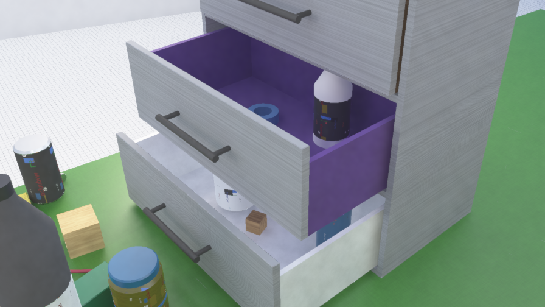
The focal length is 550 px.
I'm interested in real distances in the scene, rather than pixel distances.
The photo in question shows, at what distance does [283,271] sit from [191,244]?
0.22 meters

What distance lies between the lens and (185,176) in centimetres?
109.5

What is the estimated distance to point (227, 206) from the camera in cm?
99.2

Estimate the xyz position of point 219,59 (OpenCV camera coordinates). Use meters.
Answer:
(-0.100, -0.176, 1.034)

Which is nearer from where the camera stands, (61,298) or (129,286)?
(61,298)

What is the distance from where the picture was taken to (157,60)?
840mm

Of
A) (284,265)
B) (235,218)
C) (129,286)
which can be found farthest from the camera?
(235,218)

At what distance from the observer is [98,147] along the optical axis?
7.699 ft

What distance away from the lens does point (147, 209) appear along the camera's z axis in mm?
894

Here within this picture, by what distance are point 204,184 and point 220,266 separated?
27.6 cm

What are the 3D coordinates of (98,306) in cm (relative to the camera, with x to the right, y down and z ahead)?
(-25.7, 22.6, 81.5)

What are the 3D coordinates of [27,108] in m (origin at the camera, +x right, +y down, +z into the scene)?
(-1.179, -0.218, 2.649)

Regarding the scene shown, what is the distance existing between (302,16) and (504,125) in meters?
0.72

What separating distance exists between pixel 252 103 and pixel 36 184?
1.403 ft

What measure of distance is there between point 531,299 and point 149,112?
675 mm

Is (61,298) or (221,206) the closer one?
(61,298)

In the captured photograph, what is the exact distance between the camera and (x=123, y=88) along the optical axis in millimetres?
2798

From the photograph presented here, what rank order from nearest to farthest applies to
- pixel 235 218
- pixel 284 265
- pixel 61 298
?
pixel 61 298
pixel 284 265
pixel 235 218

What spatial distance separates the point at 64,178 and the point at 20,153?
138 mm

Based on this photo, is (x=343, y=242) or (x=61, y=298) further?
(x=343, y=242)

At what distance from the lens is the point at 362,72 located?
0.72 meters

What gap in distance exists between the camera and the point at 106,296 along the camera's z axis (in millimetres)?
819

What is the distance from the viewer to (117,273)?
2.491 feet
